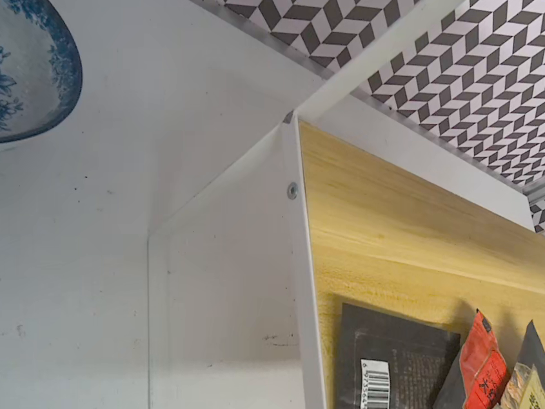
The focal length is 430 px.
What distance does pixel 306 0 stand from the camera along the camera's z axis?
464 millimetres

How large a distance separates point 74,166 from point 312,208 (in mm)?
194

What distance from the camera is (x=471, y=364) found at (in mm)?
220

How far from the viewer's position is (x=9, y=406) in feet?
0.874

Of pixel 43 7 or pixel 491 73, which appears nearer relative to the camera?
pixel 43 7

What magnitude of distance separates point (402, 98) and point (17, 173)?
0.433 m

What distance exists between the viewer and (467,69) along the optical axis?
1.772ft

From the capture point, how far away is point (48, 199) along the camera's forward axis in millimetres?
320

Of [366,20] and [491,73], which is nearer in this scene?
[366,20]

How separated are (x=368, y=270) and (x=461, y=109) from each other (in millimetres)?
481

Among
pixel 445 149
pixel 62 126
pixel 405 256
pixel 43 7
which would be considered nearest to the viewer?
pixel 405 256

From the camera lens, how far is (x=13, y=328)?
28.2 centimetres

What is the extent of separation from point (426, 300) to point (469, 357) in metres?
0.041

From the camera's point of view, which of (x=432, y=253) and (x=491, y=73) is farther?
(x=491, y=73)

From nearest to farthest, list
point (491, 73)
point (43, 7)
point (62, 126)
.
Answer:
point (43, 7) < point (62, 126) < point (491, 73)

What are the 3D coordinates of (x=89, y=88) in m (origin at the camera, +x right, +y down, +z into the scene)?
(-0.117, -0.071, 0.362)

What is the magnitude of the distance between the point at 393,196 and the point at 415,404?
0.108 meters

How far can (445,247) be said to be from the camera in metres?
0.257

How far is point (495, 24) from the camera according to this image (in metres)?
0.483

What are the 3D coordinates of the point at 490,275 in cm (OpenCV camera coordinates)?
(15.5, 4.6, 27.9)

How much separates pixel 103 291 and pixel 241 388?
0.370 ft

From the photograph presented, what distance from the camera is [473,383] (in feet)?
0.705

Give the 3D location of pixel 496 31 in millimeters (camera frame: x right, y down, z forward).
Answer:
(265, -194, 489)
